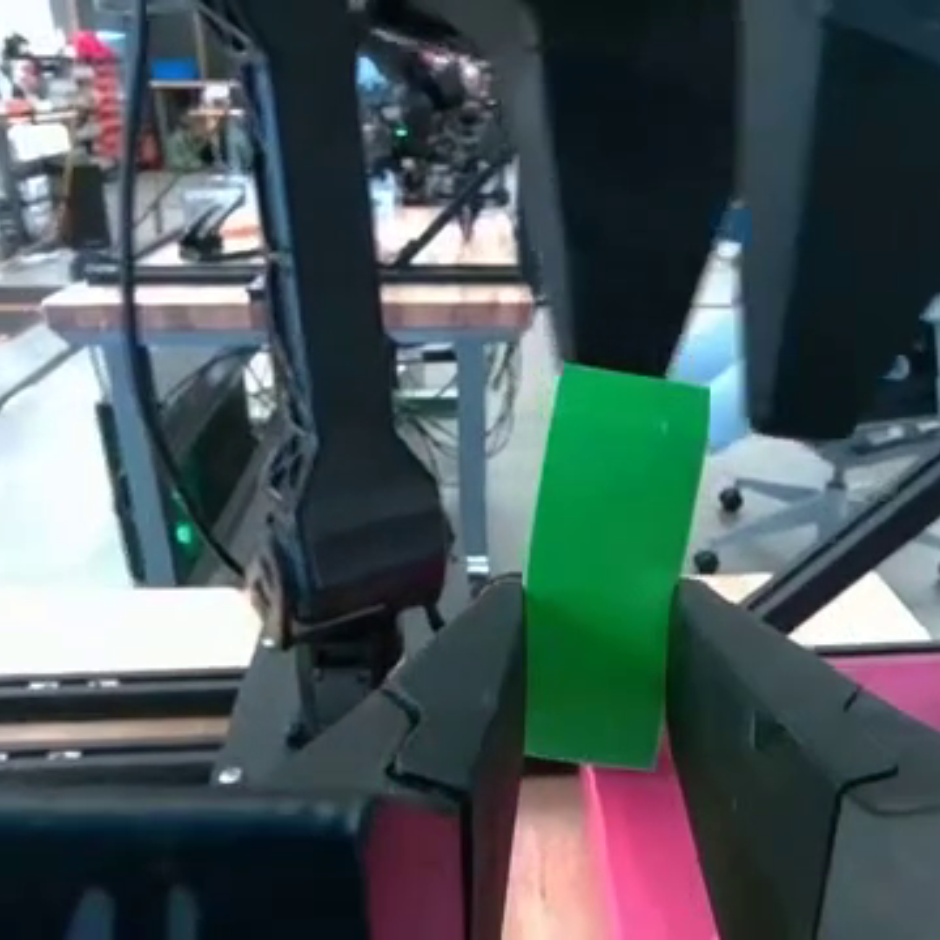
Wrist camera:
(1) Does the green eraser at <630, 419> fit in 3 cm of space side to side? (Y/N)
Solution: Y
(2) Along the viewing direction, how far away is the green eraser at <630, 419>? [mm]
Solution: From the viewpoint of this photo, the green eraser at <630, 419> is 94 mm away.
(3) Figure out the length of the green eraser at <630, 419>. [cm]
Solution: From one end to the other, the green eraser at <630, 419> is roughly 4.5 cm.
